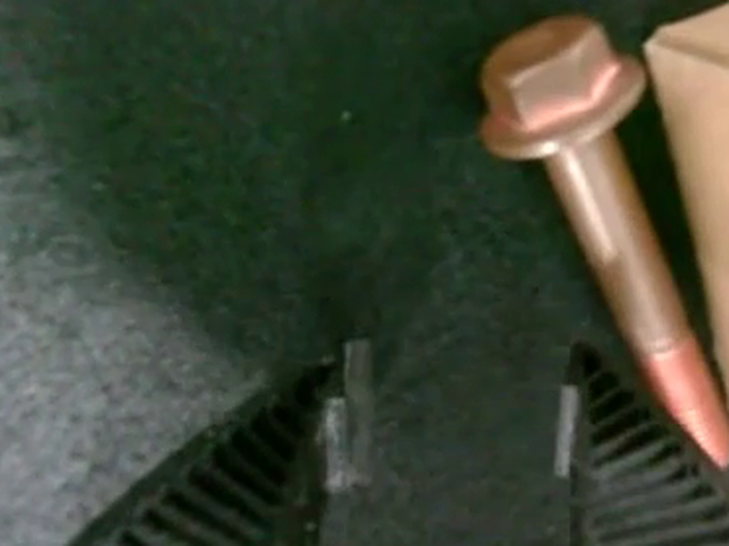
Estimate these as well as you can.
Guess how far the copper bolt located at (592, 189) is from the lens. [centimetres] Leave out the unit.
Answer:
11.7
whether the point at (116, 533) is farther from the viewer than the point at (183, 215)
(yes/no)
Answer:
no
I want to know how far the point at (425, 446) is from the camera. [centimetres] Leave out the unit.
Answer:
13.5
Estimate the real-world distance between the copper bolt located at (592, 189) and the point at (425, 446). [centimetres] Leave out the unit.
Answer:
4.7
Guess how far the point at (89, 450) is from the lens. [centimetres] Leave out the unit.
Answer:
12.6
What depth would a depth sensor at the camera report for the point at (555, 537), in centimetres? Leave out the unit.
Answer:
14.6
